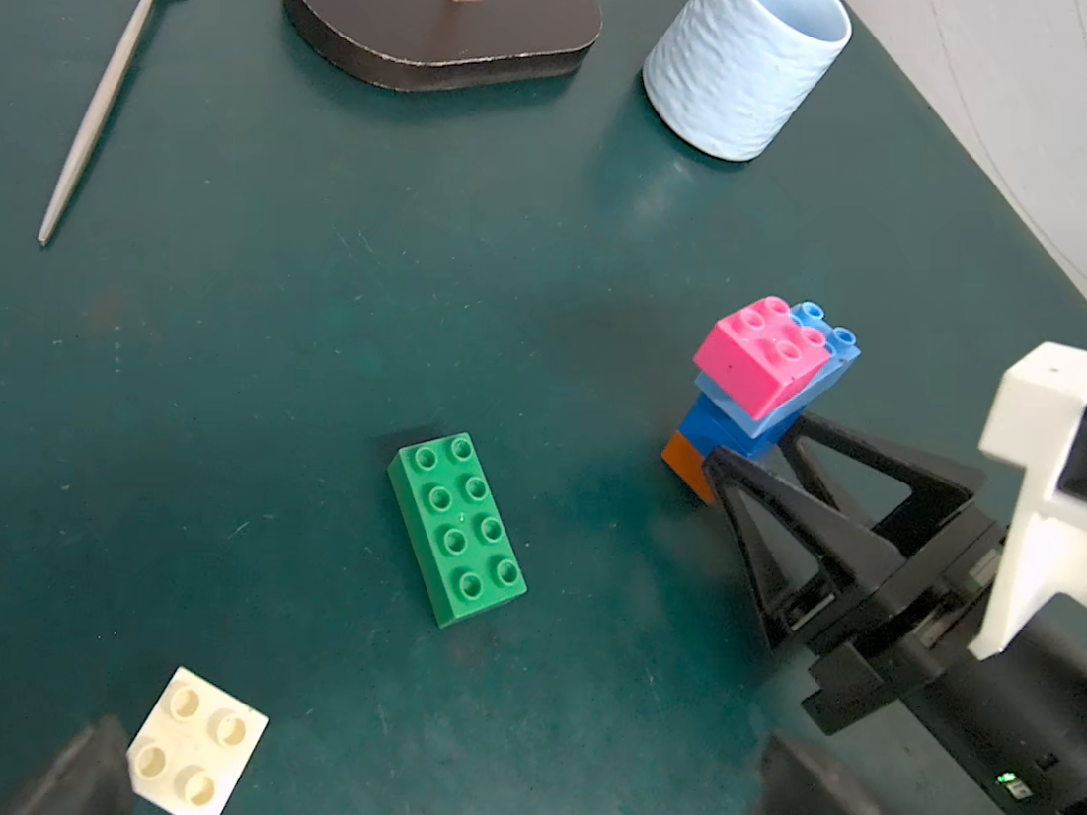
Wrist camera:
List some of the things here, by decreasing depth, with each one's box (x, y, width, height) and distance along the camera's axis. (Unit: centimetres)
1. orange toy brick: [661, 432, 55, 72]; 30.8 cm
2. pink toy brick: [694, 297, 136, 123]; 25.7 cm
3. green toy brick: [388, 433, 139, 195]; 24.5 cm

